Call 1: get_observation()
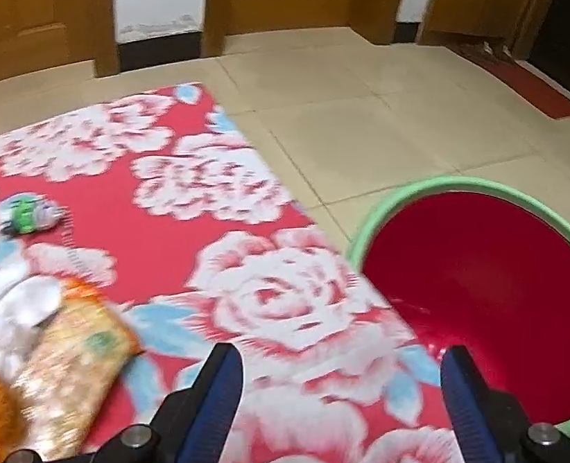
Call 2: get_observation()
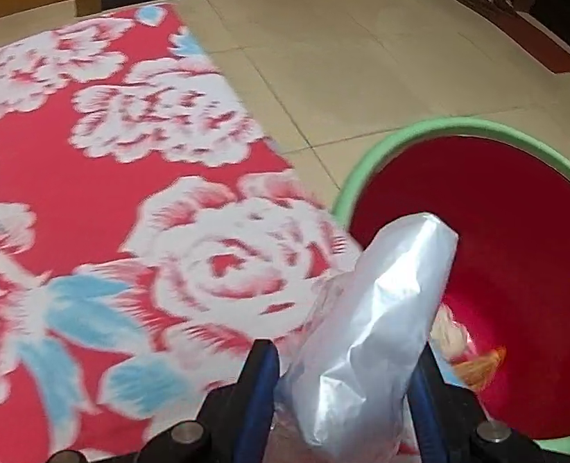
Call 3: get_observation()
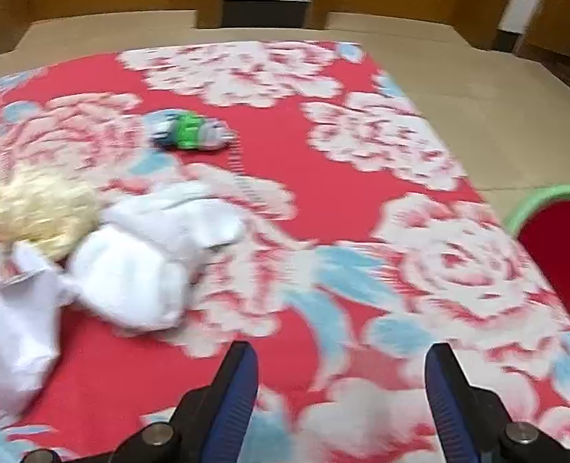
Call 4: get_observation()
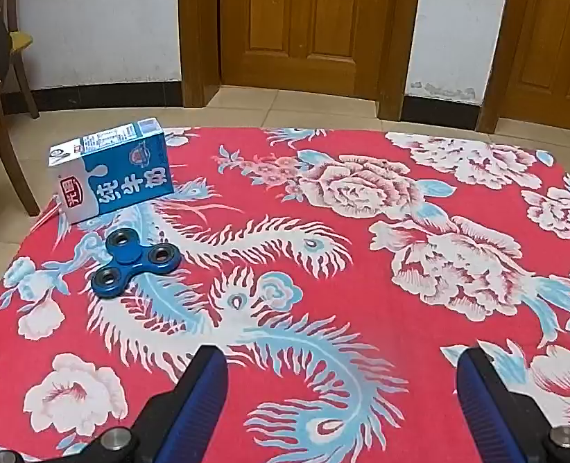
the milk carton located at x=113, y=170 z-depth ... 35.5 centimeters
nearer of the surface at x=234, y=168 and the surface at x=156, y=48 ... the surface at x=234, y=168
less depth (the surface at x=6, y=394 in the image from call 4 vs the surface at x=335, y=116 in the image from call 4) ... the surface at x=6, y=394 in the image from call 4
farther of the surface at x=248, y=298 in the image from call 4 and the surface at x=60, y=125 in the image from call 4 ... the surface at x=60, y=125 in the image from call 4
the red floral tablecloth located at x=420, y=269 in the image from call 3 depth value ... 22.0 centimeters
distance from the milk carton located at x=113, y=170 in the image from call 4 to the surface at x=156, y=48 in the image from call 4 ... 165.1 centimeters
